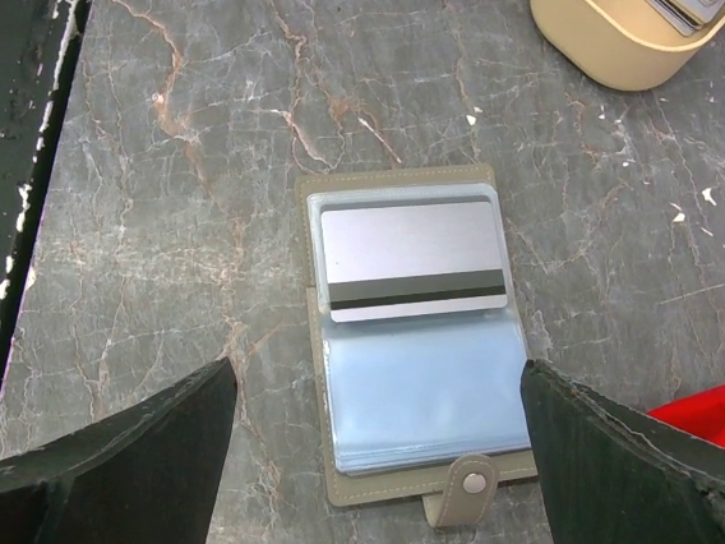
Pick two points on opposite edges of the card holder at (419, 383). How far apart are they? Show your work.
Real size ≈ 10.1 cm
Opposite edges: (313, 357), (524, 337)
Size in pixels = √((524 − 313)² + (357 − 337)²) = 212 px
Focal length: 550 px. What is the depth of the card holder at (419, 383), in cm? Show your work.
Depth = focal length × real size / size in pixels = 550 × 10.1 / 212 = 26.2 cm
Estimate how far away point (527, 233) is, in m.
0.29
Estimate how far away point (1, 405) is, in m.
0.24
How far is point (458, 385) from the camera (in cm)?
25.4
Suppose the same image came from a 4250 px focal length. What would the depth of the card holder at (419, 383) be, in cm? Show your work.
Depth = focal length × real size / size in pixels = 4250 × 10.1 / 212 = 202.5 cm
